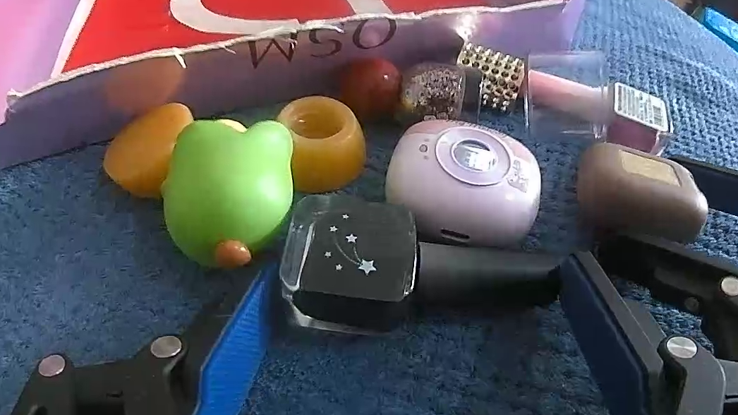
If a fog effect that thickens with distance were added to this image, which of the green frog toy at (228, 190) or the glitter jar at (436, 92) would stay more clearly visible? the green frog toy
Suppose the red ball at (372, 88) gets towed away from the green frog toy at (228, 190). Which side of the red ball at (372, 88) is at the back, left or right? left
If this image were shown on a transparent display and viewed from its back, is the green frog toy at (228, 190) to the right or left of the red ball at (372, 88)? right
